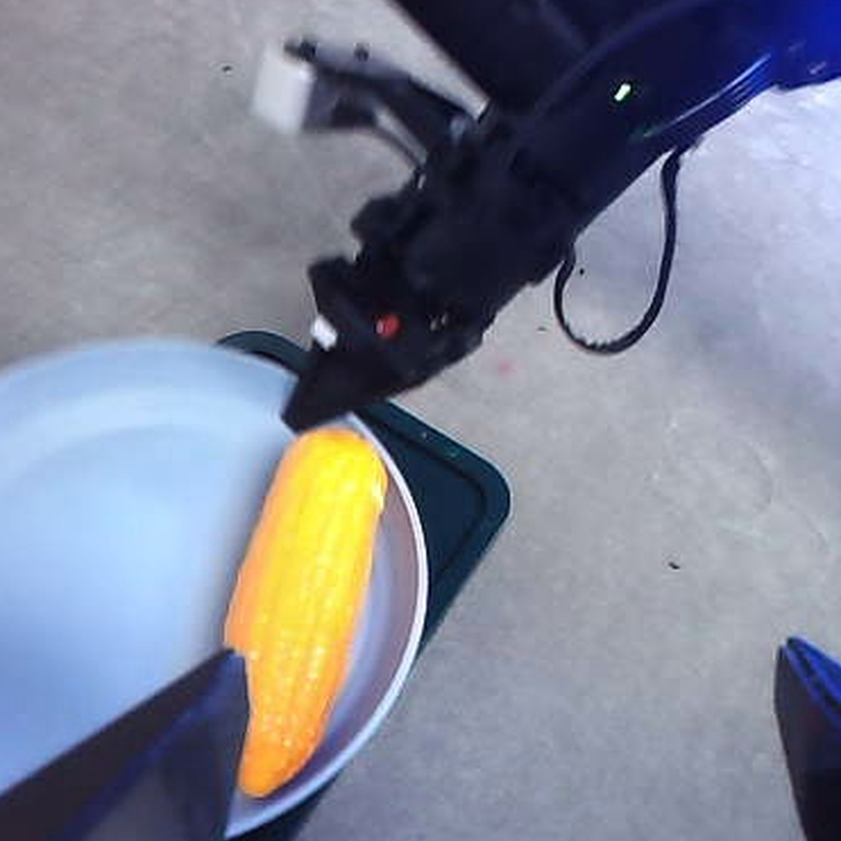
Tell me whether the plate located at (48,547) is left or right of the end effector. Tell me briefly.
left
What distance along the pointing axis separates the jaws from the plate (centimetres)? Round it. Tell me briefly.
26 centimeters along the approach axis.
